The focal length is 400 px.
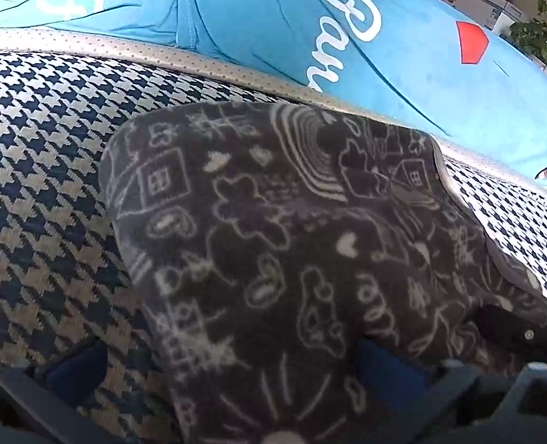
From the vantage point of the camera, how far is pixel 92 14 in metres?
0.333

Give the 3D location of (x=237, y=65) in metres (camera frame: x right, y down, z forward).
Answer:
(-0.034, -0.163, 0.388)

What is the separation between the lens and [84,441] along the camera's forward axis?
58mm

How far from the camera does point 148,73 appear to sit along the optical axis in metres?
0.336

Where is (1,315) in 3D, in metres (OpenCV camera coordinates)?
(-0.132, 0.044, 0.155)

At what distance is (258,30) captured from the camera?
1.234 feet

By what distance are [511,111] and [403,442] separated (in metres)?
0.556

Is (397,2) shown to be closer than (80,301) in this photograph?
No

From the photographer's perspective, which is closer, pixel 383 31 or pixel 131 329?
pixel 131 329

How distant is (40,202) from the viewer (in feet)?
0.674

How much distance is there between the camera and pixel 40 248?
0.188m

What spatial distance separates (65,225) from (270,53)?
28.6cm

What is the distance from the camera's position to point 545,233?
0.437 metres

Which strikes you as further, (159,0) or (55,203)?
(159,0)

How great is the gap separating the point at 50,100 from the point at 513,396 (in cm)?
33.0

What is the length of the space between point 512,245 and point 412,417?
387 millimetres

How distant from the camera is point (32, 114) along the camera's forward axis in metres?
0.249
